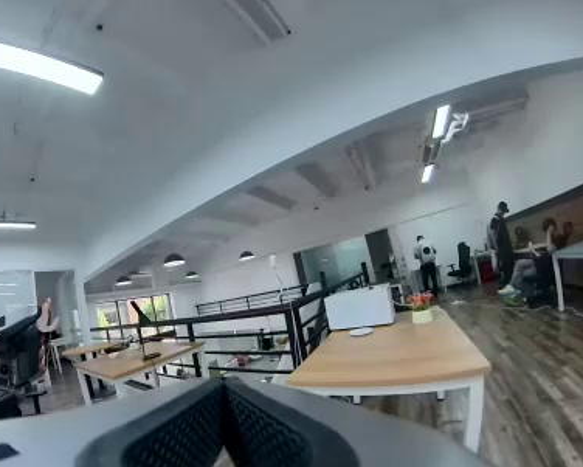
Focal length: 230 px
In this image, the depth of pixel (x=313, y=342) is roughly 217 cm.
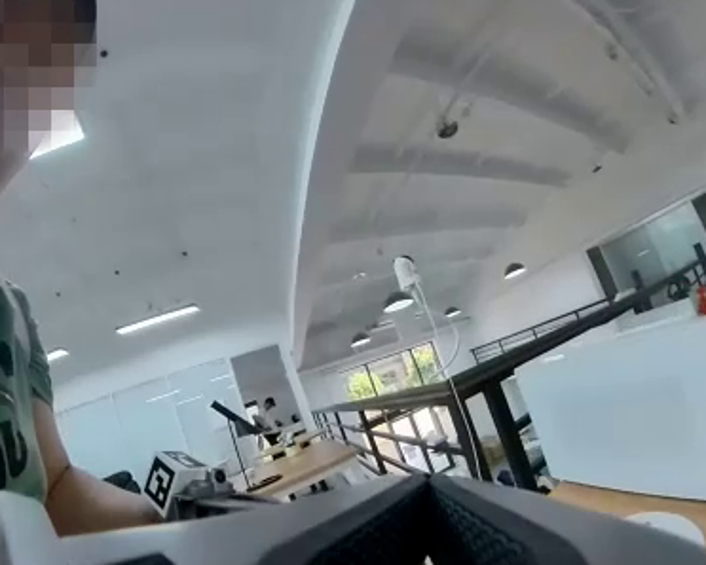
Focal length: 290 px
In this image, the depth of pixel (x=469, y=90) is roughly 280 cm.
